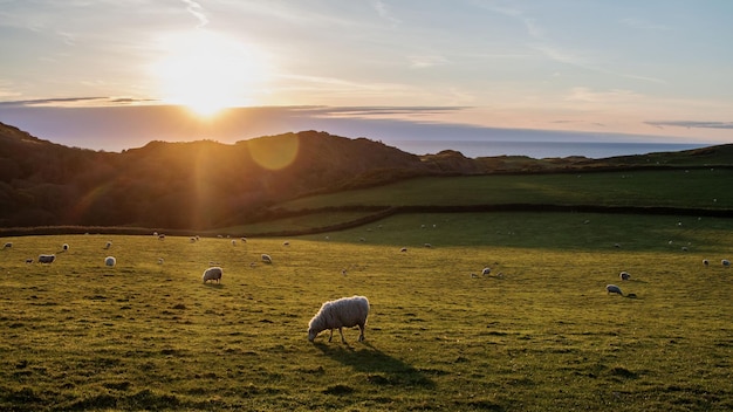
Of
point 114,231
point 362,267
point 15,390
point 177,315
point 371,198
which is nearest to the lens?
point 15,390

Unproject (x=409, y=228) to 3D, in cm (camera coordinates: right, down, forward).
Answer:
(495, 265, 6281)

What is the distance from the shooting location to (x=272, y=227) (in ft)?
222

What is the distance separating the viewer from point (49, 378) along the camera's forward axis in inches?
613

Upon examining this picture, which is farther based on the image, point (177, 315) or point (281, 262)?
point (281, 262)

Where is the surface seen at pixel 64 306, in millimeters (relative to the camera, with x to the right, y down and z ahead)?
(-13231, 4393, 23781)

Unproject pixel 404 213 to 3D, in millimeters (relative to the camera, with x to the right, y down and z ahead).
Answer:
(4972, 994, 70812)

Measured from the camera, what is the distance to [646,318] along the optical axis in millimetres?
25953

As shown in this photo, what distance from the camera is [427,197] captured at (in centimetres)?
7688

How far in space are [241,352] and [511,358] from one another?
9551 millimetres

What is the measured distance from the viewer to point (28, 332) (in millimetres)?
19516

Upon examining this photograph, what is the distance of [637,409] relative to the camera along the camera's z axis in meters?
15.5

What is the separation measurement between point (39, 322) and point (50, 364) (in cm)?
526

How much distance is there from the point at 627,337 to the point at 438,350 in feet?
27.9

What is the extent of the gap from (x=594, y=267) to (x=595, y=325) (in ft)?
55.3

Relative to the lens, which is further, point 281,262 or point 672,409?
point 281,262

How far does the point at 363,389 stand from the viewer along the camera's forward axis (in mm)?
16125

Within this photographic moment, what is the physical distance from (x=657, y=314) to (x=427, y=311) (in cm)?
1146

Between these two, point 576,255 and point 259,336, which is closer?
point 259,336

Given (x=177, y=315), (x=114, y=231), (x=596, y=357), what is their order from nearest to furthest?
(x=596, y=357) < (x=177, y=315) < (x=114, y=231)

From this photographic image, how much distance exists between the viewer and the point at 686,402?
1603 centimetres

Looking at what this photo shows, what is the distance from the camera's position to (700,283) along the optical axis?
34156mm

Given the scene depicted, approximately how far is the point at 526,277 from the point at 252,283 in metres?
18.2
